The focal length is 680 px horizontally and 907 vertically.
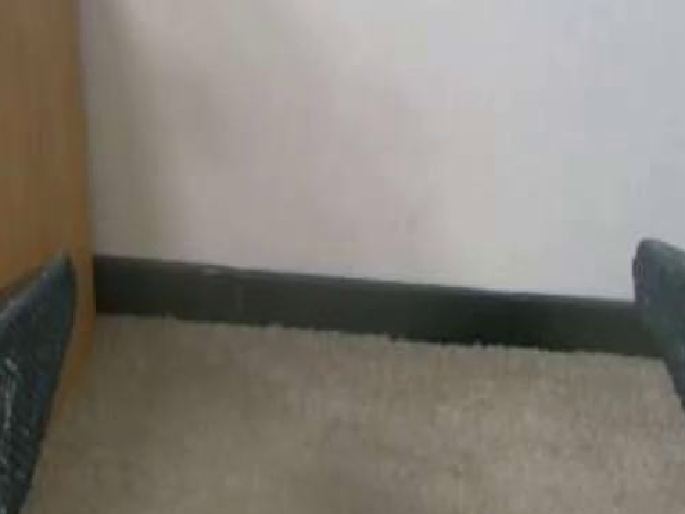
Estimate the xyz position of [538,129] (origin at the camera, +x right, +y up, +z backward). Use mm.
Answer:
(194, 96, -686)

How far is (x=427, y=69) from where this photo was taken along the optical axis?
0.657m

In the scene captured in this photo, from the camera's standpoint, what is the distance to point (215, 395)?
659 millimetres

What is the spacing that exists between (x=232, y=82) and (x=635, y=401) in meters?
0.495

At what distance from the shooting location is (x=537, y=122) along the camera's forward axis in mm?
684

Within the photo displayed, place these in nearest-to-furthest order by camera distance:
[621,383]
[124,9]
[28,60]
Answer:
[28,60]
[124,9]
[621,383]

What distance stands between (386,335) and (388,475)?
0.517 feet

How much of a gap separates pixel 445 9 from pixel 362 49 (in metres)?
0.082

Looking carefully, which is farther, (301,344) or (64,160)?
(301,344)

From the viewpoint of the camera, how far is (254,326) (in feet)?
2.420

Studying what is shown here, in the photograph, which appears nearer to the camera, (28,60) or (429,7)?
(28,60)

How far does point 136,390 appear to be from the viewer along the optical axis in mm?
647

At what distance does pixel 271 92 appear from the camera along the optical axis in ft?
2.160

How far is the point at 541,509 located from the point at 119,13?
20.59 inches

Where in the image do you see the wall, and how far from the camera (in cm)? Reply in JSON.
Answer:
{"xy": [491, 6], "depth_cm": 63.5}

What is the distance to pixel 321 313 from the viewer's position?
29.20 inches

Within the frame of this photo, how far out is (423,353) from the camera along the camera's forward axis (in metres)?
0.744

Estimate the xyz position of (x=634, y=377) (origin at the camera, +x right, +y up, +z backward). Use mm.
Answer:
(320, -100, -763)
